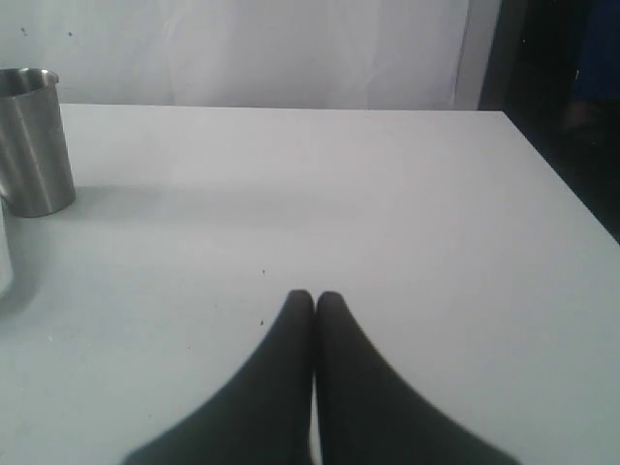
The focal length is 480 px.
- how much behind the tumbler at x=31, y=140 is the surface at x=111, y=127
Report lengths in m.
- 0.230 m
- How far are the surface at x=366, y=43 and the surface at x=151, y=213 from each other in m?
- 0.397 m
- Guess how far the surface at x=158, y=110 is from the lens. Report lengths in m.
- 0.713 m
